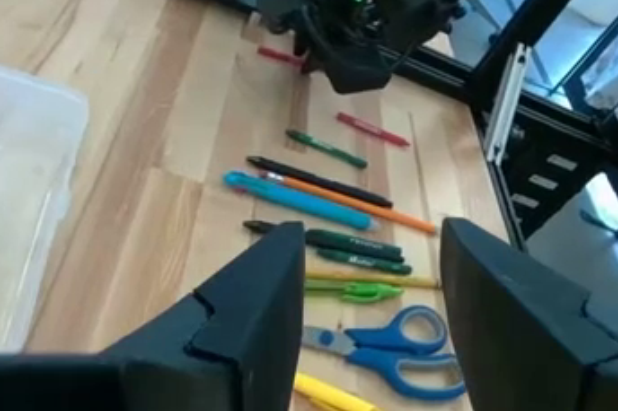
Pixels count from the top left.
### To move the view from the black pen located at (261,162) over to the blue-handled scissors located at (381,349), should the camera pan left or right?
right

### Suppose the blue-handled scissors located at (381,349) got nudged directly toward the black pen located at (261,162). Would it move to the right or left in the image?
left

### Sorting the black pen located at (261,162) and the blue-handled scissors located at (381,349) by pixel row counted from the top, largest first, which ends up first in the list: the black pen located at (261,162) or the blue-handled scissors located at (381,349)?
the blue-handled scissors

